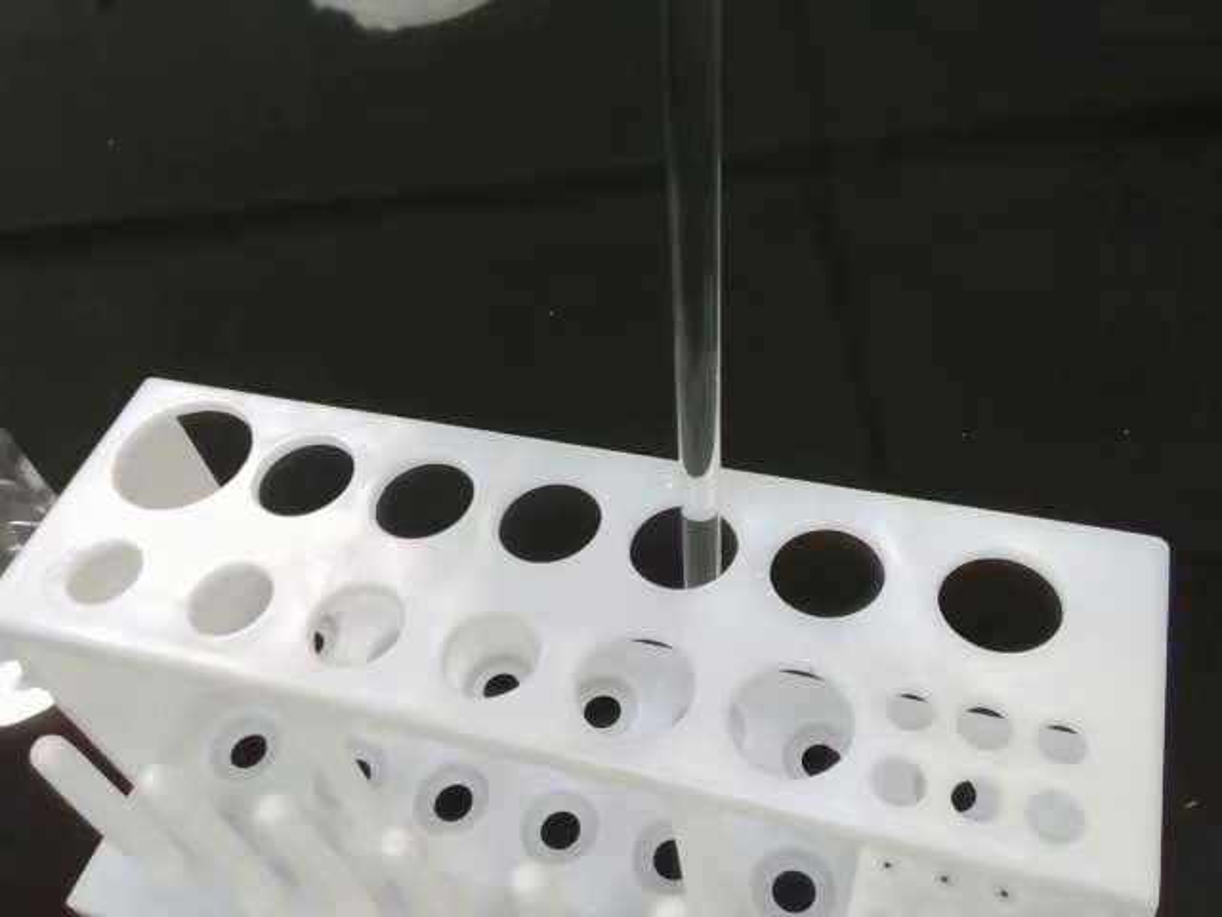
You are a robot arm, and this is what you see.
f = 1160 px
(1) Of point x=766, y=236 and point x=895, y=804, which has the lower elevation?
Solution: point x=766, y=236
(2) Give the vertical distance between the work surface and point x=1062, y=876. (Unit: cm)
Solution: 8.9
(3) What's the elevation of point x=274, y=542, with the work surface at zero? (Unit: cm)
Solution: 8.7
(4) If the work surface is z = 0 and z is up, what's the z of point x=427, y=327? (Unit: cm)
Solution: 0.0
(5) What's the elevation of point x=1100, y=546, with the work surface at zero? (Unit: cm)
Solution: 8.8
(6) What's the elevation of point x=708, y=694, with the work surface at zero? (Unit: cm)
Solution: 8.8
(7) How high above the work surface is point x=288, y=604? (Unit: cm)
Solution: 8.7
